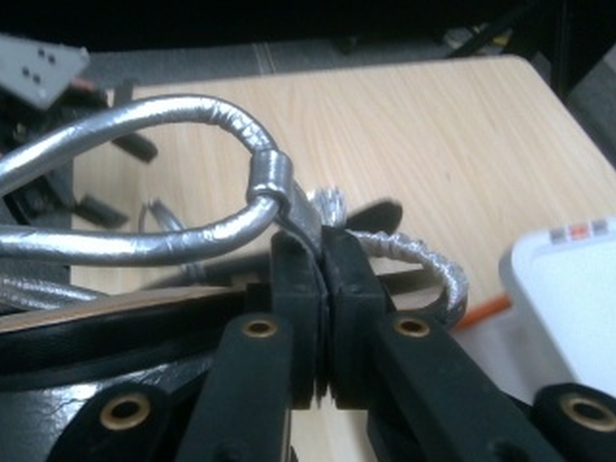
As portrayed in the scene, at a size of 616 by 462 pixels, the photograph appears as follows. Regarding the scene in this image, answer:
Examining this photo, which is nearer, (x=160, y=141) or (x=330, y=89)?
(x=160, y=141)

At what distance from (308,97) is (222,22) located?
2.717 feet

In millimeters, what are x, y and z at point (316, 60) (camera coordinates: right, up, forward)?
(26, 566, 1395)

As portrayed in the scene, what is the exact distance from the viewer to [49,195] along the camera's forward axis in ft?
0.961

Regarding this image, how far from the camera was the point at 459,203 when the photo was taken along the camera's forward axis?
445mm

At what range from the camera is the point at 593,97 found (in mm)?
1446

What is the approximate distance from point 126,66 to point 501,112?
1180mm

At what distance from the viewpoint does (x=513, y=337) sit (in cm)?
37.3

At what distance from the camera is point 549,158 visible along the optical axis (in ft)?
1.625

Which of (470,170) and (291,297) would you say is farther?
(470,170)

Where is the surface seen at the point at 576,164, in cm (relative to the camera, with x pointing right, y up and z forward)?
(30.0, 7.5, 49.6)

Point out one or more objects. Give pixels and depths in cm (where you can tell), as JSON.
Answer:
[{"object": "joint", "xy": [272, 176]}, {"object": "white tray", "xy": [605, 310], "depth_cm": 20.6}]

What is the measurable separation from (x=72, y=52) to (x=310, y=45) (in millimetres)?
1259

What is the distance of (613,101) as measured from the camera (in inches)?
57.06

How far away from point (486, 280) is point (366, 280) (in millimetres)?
357

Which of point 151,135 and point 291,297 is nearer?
point 291,297

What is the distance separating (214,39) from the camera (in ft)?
3.966

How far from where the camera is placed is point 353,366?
8.1 cm
